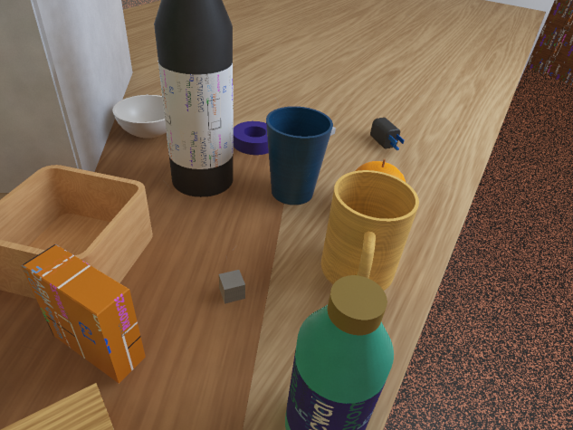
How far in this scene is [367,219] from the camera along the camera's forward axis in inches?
14.02

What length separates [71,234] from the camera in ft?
1.45

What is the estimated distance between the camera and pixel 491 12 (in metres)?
1.37

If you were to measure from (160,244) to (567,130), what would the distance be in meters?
2.57

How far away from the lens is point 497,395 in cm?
109.9

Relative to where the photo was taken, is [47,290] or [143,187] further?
[143,187]

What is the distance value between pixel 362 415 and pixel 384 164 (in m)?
0.29

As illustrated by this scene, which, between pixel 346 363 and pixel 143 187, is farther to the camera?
pixel 143 187

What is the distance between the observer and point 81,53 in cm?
49.7

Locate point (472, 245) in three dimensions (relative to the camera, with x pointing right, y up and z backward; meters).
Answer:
(0.672, -0.111, -1.543)

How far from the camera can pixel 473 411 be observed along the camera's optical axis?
106.1 centimetres

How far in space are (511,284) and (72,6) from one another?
1.43m

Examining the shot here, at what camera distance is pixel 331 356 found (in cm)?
23.1

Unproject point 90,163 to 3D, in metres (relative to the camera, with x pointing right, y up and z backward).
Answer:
(-0.239, 0.063, -0.522)

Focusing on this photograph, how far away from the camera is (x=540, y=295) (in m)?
1.38

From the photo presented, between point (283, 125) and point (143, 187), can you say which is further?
point (283, 125)

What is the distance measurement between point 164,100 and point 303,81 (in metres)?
0.42
